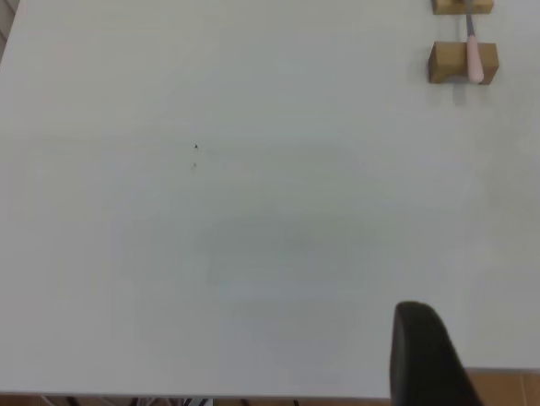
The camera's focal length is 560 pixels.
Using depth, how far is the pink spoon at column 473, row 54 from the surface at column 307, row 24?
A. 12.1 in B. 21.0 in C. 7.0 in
C
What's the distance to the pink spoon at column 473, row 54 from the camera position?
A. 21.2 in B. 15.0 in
A
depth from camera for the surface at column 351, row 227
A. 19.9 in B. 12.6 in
A
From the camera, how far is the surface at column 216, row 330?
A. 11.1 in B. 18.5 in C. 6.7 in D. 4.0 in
B
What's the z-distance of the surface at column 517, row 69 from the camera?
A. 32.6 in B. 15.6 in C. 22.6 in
C
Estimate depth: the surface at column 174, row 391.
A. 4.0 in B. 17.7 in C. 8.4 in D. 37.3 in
B
